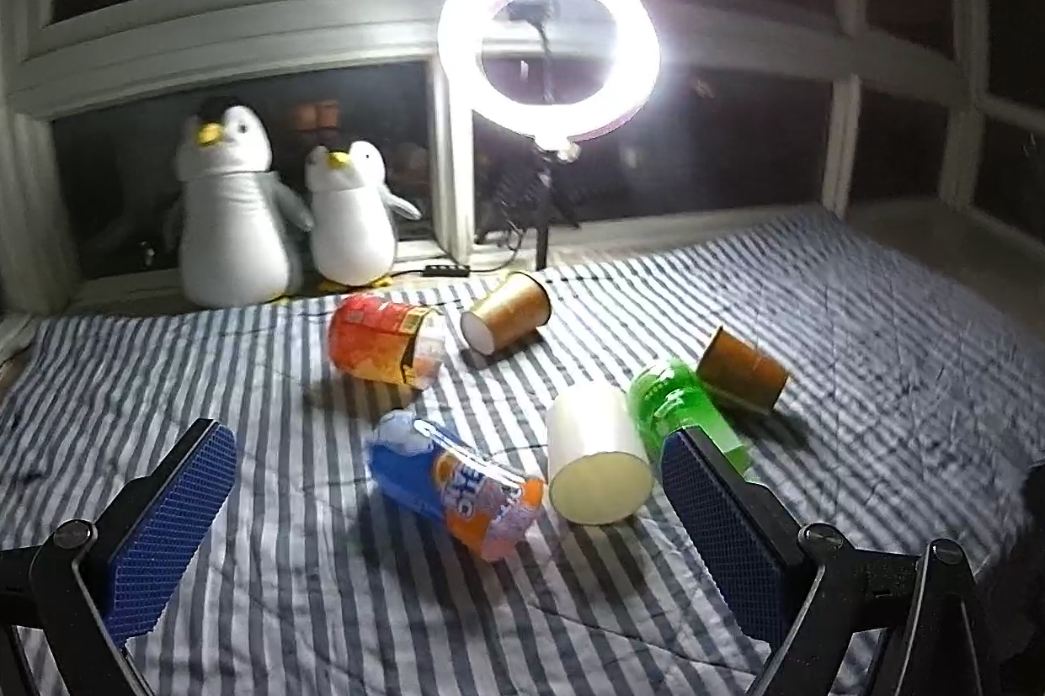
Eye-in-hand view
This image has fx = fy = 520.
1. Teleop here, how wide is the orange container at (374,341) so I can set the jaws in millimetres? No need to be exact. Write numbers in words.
seventy-seven millimetres
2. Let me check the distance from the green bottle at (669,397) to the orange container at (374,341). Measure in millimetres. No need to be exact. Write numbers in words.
two hundred sixty-nine millimetres
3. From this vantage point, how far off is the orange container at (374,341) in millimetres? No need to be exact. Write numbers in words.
four hundred eighty millimetres
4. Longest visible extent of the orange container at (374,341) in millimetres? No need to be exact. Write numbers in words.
one hundred eighteen millimetres
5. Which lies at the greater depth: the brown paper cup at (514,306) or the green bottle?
the brown paper cup
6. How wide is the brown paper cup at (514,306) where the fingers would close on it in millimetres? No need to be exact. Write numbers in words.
sixty millimetres
